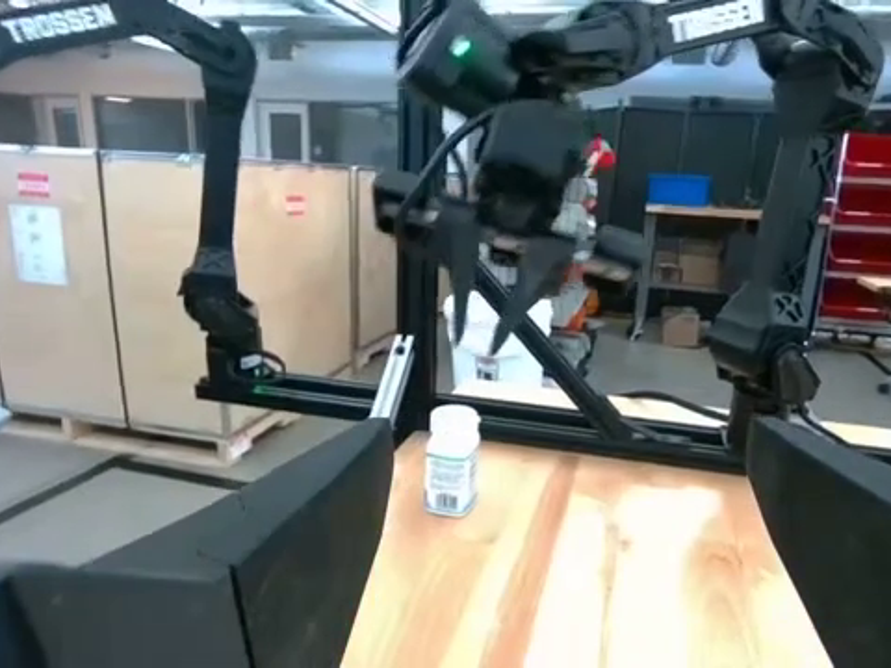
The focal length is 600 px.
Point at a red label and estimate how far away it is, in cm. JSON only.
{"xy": [32, 182], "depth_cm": 202.7}
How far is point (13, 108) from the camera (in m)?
3.89
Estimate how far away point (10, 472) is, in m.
2.07
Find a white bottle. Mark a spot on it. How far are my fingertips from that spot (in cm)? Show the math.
Where the fingertips would meet: pixel (569, 437), depth ≈ 10.9 cm
White bottle: pixel (453, 446), depth ≈ 48.4 cm
Forward = object depth − fingertip depth = 48.4 − 10.9 = 37.5 cm
Right of the fingertips ≈ -5.6 cm
Down from the fingertips ≈ 7.1 cm
Distance = √(forward² + right² + down²) = √(37.5² + (-5.6)² + 7.1²) = 38.6 cm
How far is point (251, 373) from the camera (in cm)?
70.8
